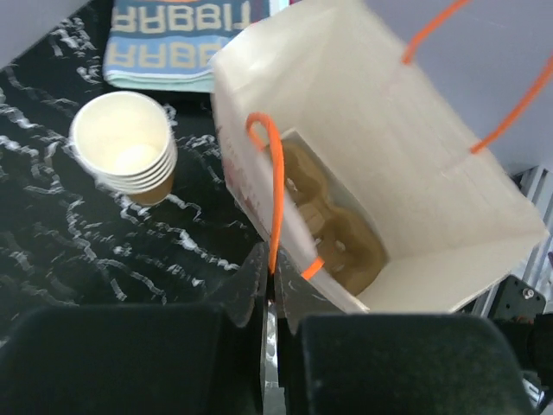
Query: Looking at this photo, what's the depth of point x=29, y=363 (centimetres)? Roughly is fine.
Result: 3
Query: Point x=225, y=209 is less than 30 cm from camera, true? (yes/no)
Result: no
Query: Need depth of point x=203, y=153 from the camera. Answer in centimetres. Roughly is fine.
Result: 47
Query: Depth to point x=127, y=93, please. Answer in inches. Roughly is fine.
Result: 13
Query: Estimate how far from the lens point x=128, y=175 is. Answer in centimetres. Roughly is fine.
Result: 31
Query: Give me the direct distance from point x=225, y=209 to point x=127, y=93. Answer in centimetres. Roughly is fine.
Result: 19
